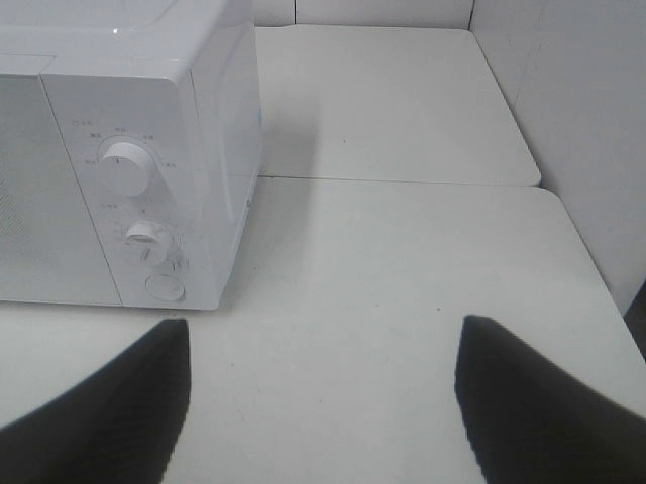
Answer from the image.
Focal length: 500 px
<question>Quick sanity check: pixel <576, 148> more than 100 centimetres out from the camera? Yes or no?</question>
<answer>No</answer>
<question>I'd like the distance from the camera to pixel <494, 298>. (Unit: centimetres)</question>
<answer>Approx. 52.2 centimetres</answer>
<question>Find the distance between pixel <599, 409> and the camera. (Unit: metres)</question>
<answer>Approx. 0.079 metres</answer>
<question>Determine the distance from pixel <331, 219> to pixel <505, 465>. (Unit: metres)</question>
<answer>Approx. 0.520 metres</answer>
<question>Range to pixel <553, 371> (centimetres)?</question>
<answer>Approx. 9.2 centimetres</answer>
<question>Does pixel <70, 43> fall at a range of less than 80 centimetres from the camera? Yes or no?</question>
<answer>Yes</answer>
